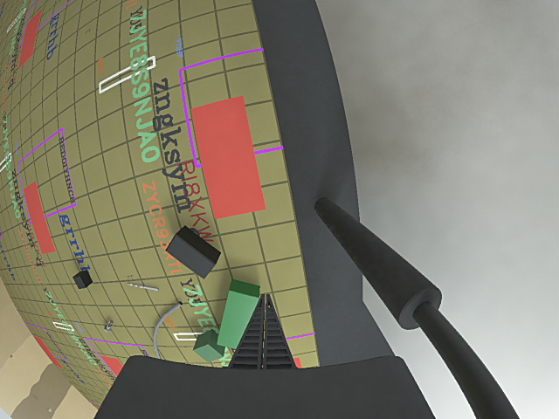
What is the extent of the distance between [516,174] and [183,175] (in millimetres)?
476

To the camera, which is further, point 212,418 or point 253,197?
point 253,197

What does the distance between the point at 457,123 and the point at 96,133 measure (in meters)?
0.599

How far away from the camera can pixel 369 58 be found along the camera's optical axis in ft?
1.831

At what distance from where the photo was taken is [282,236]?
27.0 centimetres

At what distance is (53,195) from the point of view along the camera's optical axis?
0.238m

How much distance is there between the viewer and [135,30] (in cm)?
19.2

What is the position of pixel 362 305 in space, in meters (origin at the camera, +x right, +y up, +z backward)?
(0.474, -0.549, -1.157)

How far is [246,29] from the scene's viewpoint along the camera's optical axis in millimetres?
206

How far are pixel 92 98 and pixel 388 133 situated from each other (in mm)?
709

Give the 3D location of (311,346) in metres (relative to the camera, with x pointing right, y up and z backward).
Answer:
(0.052, -0.226, -0.321)

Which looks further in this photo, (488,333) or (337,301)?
(337,301)

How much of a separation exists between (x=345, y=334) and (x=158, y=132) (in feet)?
4.665

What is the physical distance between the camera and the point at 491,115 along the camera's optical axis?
0.744 ft

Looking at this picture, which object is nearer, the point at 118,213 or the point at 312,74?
the point at 118,213

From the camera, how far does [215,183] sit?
0.823ft

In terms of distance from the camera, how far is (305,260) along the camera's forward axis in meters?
1.065
